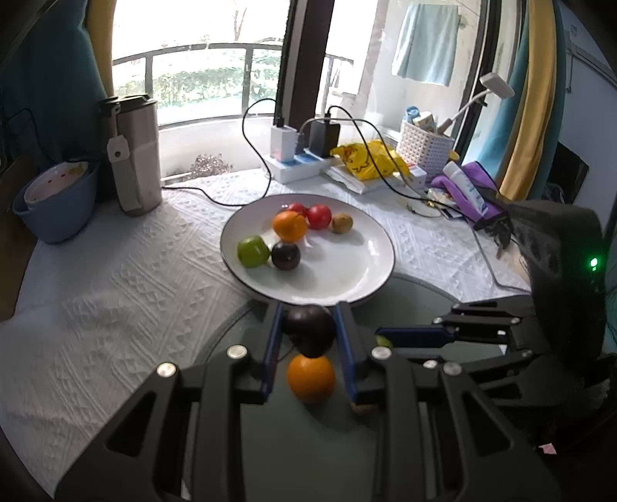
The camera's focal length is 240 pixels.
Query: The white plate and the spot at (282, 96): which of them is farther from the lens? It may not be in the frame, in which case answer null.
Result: The spot at (282, 96).
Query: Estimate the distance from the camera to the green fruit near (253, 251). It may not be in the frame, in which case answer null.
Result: ~0.213 m.
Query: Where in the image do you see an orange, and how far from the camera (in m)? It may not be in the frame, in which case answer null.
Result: (311, 377), 0.135 m
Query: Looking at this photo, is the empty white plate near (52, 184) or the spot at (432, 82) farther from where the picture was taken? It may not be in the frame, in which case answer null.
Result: null
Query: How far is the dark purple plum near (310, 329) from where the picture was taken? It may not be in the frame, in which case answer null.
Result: ~0.110 m.
